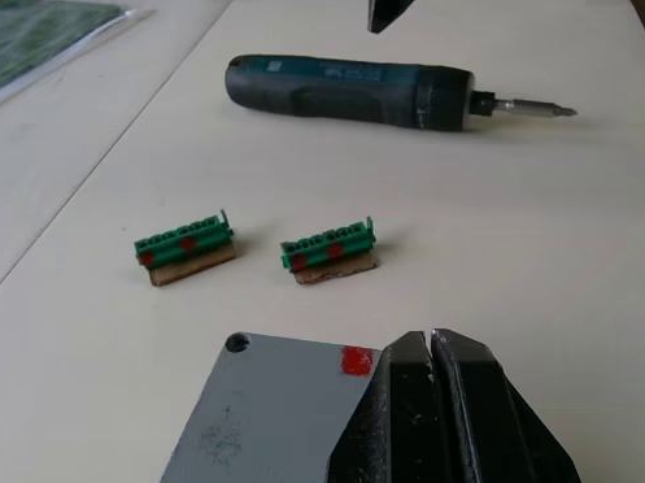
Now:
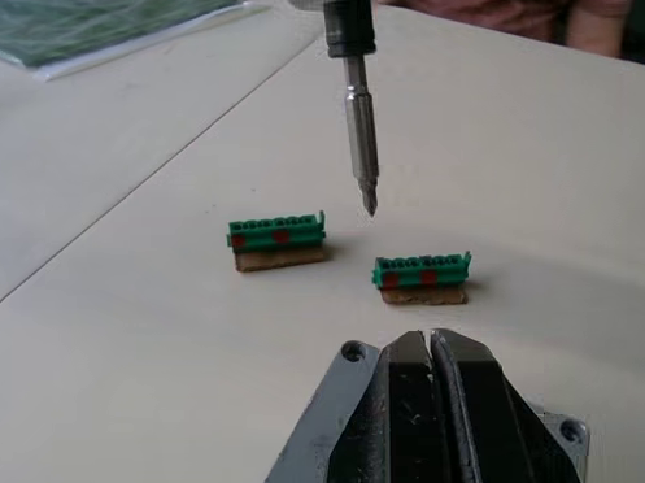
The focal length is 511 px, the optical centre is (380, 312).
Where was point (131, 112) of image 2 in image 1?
[30, 152]
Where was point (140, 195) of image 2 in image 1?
[50, 234]
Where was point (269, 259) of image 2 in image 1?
[182, 267]
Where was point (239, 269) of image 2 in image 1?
[155, 284]
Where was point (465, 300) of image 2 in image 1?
[376, 264]
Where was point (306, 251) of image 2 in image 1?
[218, 252]
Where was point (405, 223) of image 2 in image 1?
[312, 202]
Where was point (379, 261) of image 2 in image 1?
[284, 246]
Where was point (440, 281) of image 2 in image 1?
[348, 251]
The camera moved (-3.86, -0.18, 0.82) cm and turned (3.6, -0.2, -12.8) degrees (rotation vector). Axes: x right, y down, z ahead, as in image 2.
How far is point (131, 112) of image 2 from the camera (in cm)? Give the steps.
Same point in image 1: (30, 152)
Lens distortion: too large to triangulate
Estimated depth ≈ 32.4 cm
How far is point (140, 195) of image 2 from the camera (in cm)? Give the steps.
Same point in image 1: (50, 234)
Lens distortion: small
Corrected for the turn = (50, 234) rotated by (-3.6, 0.2, 12.8) degrees = (78, 197)
Shift in x = 78 - 140 = -62 px
Pixels from centre = 78 - 380 = -302 px
Depth = (focal length × move right - pixels from centre × move ahead) / shift = (511 × (-3.86) - (-302) × 0.82) / (-62) = (-1972.46 - (-247.64)) / (-62) = -1724.82 / (-62) = 27.8 cm
